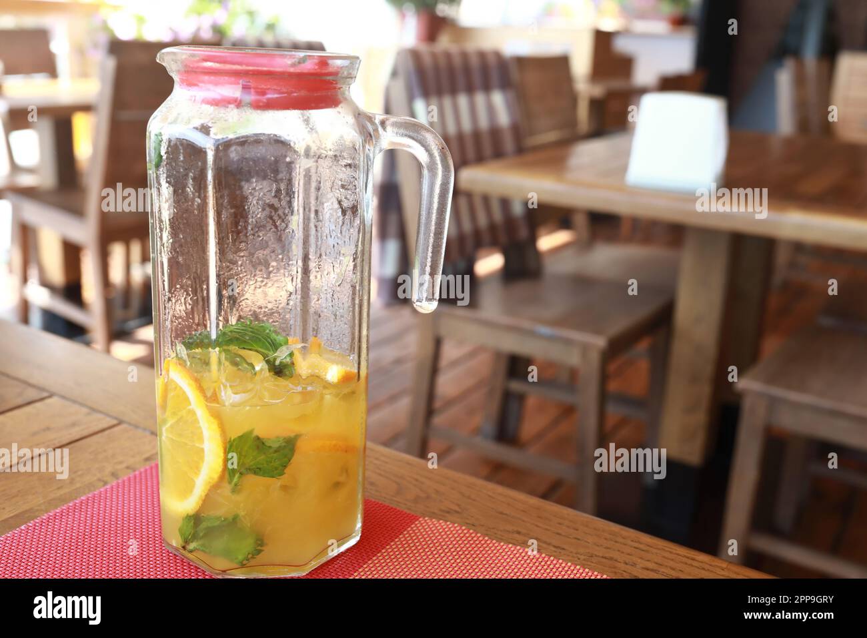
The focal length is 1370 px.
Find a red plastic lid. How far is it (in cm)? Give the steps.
Position in the image: (261, 75)
Opposite edges: (157, 60), (351, 81)
Size in the image = sqrt((351 - 157)**2 + (81 - 60)**2) = 195 px
Physical size ~ 9.9 cm
Depth = focal length * physical size / size in the image = 1370 * 9.9 / 195 = 69.6 cm
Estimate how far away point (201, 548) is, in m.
0.740
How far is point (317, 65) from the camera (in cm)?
69.6
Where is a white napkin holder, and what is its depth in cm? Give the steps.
Position in the image: (679, 142)
Opposite edges: (644, 187), (713, 95)
Size in the image = sqrt((713 - 644)**2 + (187 - 95)**2) = 115 px
Physical size ~ 14.1 cm
Depth = focal length * physical size / size in the image = 1370 * 14.1 / 115 = 168.0 cm
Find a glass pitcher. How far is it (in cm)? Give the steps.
Position in the image: (269, 302)
Opposite edges: (256, 576), (282, 51)
Size in the image = sqrt((282 - 256)**2 + (576 - 51)**2) = 526 px
Physical size ~ 28.0 cm
Depth = focal length * physical size / size in the image = 1370 * 28.0 / 526 = 72.9 cm
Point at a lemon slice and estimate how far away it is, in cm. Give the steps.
Position in the image: (187, 441)
Opposite edges: (176, 360), (191, 512)
Size in the image = sqrt((191 - 176)**2 + (512 - 360)**2) = 153 px
Physical size ~ 8.3 cm
Depth = focal length * physical size / size in the image = 1370 * 8.3 / 153 = 74.3 cm
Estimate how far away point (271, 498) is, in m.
0.730
